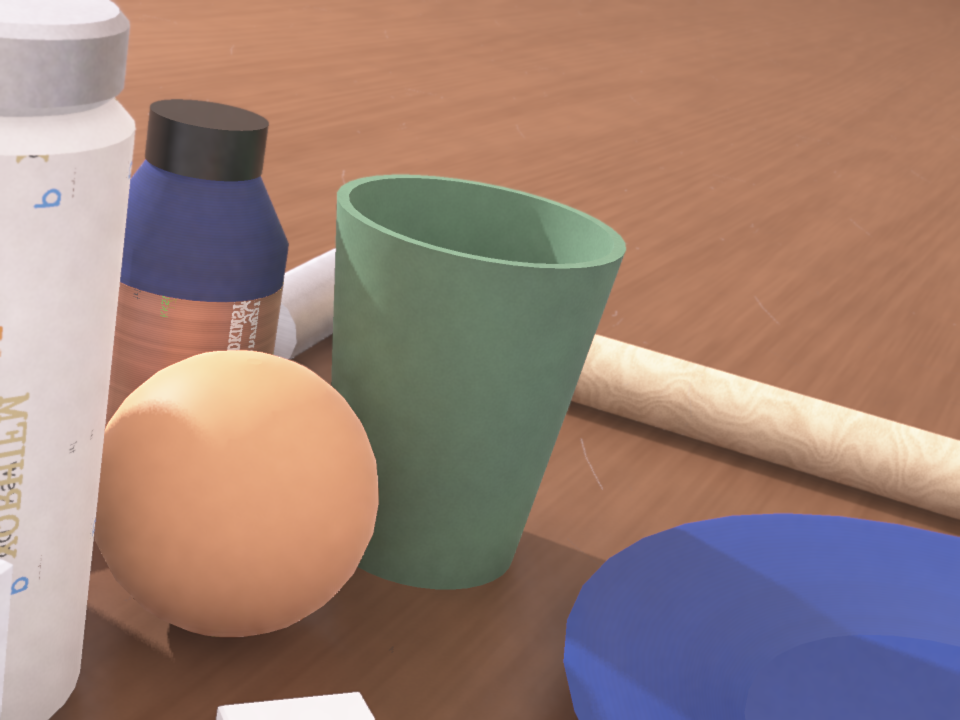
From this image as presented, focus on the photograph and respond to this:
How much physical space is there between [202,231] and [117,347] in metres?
0.04

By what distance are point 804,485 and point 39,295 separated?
0.30 m

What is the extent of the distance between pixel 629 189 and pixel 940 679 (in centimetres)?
50.5

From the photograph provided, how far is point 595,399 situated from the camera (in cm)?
49.4

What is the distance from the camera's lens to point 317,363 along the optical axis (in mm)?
497

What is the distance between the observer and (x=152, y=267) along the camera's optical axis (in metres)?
0.35

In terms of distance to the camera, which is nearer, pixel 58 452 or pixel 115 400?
pixel 58 452

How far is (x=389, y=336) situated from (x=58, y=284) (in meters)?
0.11

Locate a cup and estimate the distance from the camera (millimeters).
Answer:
[460, 359], 337 millimeters

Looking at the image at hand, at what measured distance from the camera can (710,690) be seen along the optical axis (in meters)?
0.34

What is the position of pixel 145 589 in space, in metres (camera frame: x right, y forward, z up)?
(-0.071, 0.307, -0.049)

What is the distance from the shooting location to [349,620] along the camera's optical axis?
348 mm

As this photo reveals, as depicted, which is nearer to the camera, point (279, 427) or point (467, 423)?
point (279, 427)

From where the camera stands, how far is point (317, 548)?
30.5 cm

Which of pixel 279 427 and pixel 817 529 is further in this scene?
pixel 817 529

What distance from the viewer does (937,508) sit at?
46.7 centimetres

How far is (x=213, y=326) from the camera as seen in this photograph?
361 mm

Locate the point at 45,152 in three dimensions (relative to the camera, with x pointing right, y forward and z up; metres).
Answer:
(-0.070, 0.232, 0.034)
